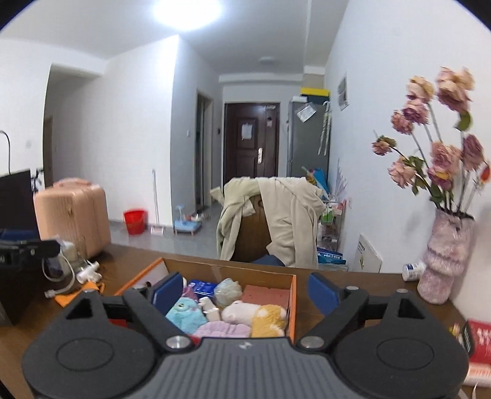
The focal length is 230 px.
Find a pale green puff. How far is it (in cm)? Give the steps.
Location: (227, 290)
Edges: (213, 300), (240, 285)
Apparent size = sqrt((240 - 213)**2 + (300 - 285)**2) = 31 px
Real size ~ 6.5 cm
Distance from the camera = focal length * real size / apparent size = 230 * 6.5 / 31 = 48.2 cm
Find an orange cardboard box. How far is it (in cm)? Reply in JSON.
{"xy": [294, 303], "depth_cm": 38.4}
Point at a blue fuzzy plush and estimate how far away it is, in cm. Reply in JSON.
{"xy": [187, 316], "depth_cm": 37.1}
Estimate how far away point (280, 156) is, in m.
4.538
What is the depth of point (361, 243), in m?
1.352
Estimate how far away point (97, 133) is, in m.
2.736
